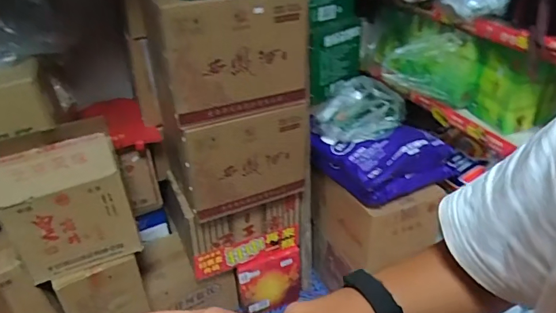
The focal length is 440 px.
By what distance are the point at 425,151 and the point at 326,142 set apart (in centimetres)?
33.3

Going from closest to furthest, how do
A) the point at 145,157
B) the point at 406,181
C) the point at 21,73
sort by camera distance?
the point at 21,73 → the point at 406,181 → the point at 145,157

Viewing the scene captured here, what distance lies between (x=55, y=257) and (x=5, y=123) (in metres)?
0.479

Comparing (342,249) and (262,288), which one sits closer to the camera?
(342,249)

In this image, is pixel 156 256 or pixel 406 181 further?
pixel 156 256

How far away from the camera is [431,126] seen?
66.02 inches

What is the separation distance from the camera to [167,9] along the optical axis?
1057 millimetres

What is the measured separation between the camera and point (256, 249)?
1669 millimetres

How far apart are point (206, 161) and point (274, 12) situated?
46.6cm

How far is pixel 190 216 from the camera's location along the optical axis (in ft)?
4.716

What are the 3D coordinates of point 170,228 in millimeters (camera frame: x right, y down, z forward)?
(-436, 292, 1787)

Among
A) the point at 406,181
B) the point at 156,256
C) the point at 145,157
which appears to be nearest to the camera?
the point at 406,181

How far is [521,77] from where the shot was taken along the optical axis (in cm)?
112.2

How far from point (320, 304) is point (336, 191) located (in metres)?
1.196

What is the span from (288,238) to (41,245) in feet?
2.821

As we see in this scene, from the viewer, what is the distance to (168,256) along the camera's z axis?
173.4 centimetres

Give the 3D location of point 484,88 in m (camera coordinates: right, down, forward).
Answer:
(0.623, -0.205, 1.329)

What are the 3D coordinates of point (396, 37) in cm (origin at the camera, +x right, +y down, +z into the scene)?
(41.9, -41.9, 155.7)

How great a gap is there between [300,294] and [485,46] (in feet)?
3.919

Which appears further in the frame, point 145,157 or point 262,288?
point 262,288

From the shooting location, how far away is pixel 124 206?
126.0 centimetres

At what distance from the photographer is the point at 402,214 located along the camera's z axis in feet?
4.638

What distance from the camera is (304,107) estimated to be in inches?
53.37
